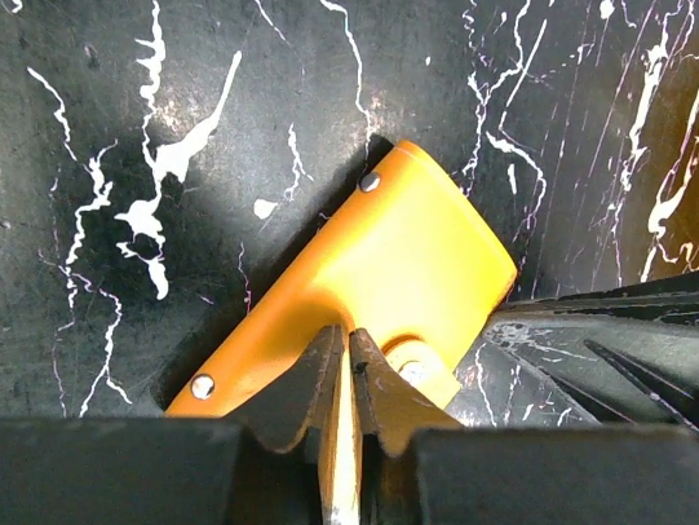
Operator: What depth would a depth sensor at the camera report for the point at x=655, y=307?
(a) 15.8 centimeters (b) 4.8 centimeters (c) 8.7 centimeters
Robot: a
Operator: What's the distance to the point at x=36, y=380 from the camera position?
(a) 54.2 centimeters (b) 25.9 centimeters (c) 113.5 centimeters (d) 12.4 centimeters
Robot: d
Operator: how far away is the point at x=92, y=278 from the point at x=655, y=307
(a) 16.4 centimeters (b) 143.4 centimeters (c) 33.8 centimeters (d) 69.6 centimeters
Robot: a
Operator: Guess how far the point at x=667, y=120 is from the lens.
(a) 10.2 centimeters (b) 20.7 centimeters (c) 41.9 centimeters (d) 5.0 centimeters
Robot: b
